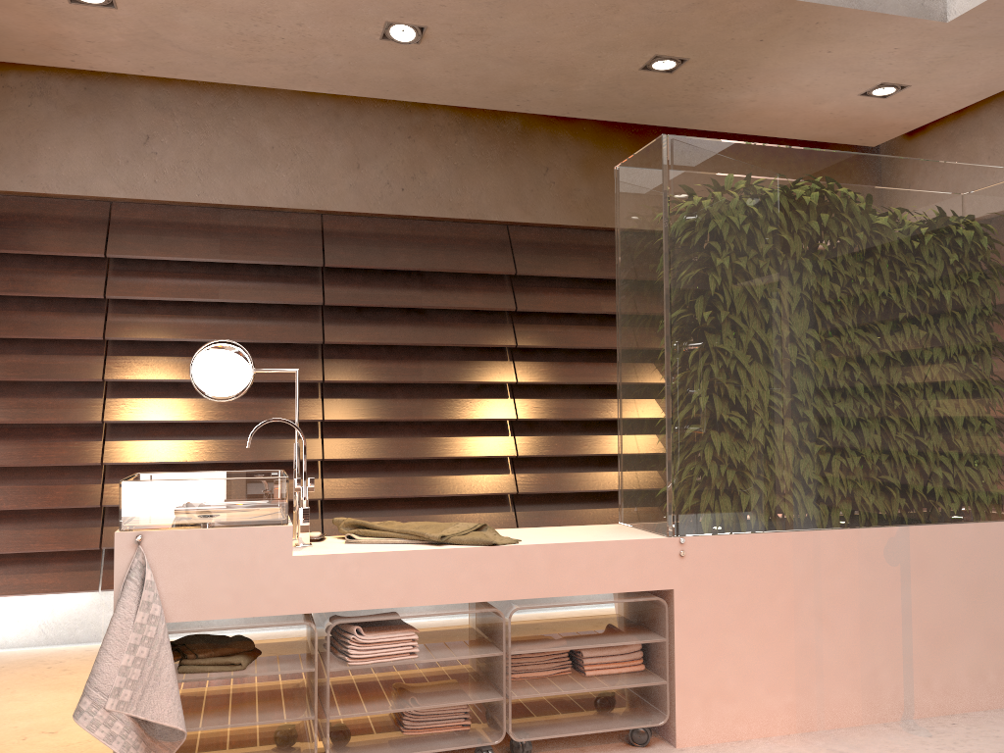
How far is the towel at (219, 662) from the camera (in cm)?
231.4
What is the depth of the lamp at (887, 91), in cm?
411.8
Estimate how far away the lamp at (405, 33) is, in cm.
347.6
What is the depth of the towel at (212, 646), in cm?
235.3
